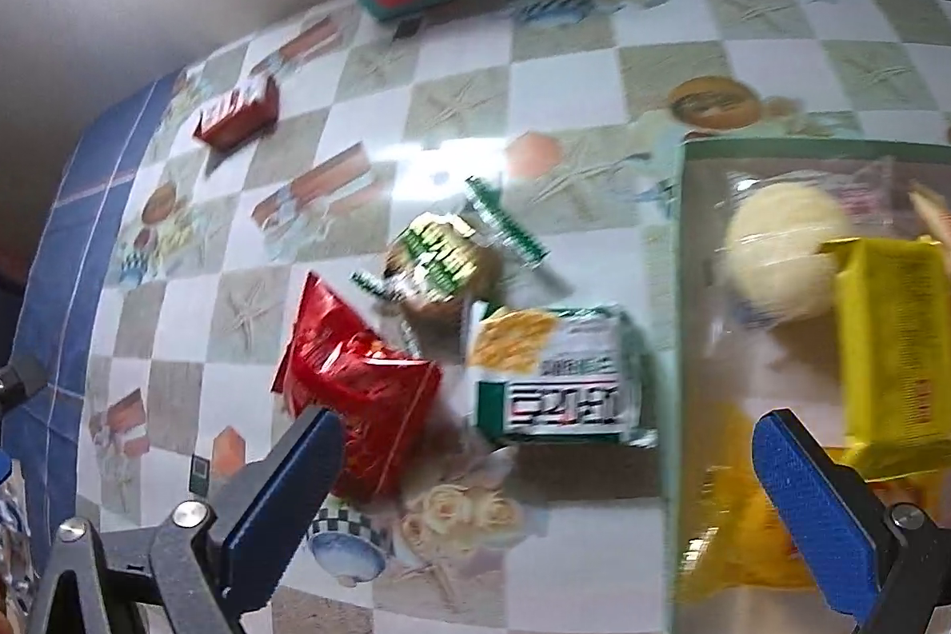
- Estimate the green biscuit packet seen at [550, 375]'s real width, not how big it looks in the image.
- 6.7 centimetres
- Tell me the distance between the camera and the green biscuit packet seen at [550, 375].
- 18.3 centimetres
